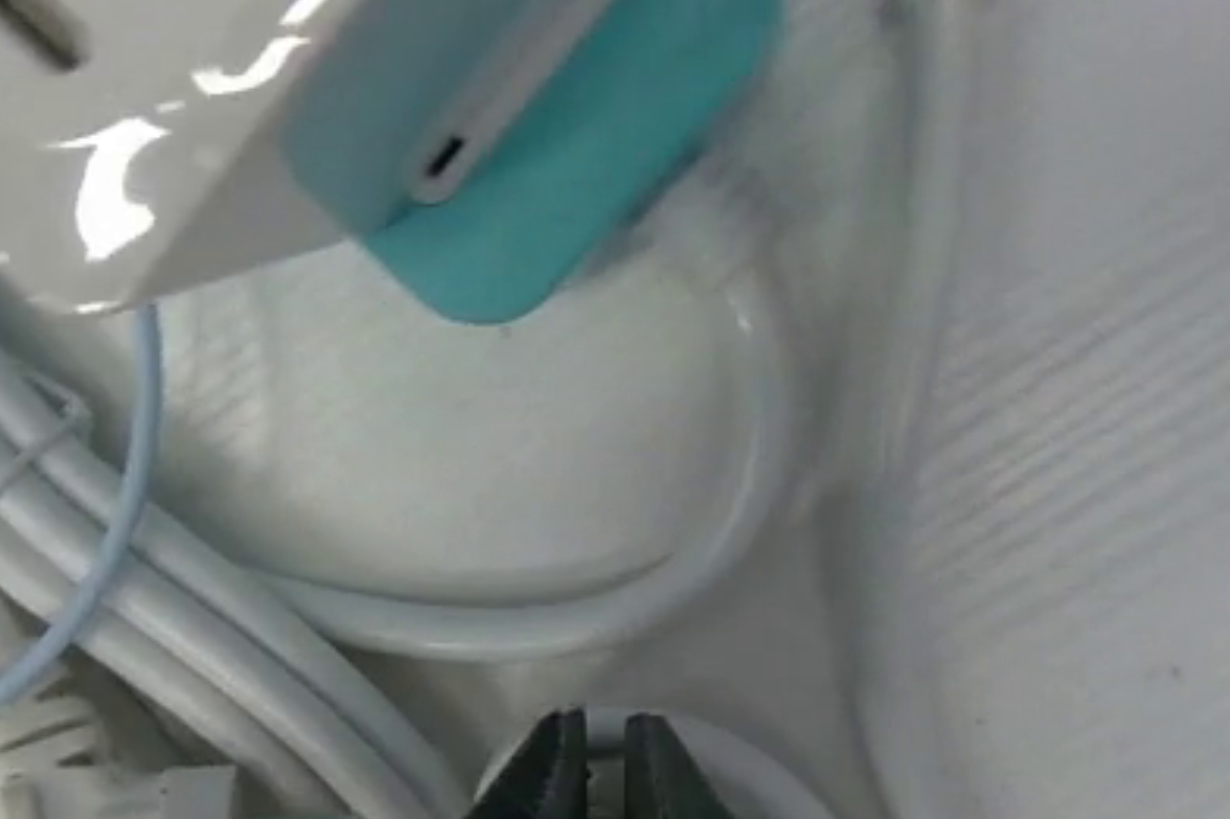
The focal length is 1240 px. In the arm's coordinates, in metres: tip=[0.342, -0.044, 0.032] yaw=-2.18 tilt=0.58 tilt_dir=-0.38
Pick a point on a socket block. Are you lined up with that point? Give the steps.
Socket block: pixel (528, 108)
Where the gripper would land: (625, 678)
Gap right in the image ≈ -0.003 m
Gap up in the image ≈ 0.071 m
Image right, in the arm's axes = (cos(yaw), sin(yaw)) = (cos(-2.18), sin(-2.18)) = (-0.572, -0.820)
Image up, in the arm's axes = (-sin(yaw), cos(yaw)) = (0.820, -0.572)
Move = gap right × image right + gap up × image up = -0.003 × (-0.572, -0.820) + 0.071 × (0.820, -0.572) = (0.060, -0.038) m
Goal = tip + move = (0.342, -0.044) + (0.060, -0.038) = (0.402, -0.082) m
Distance to move = √(0.060² + (-0.038)²) = 0.071 m
Lined up (within 0.02 m)? 0.071 ≥ 0.02, so no
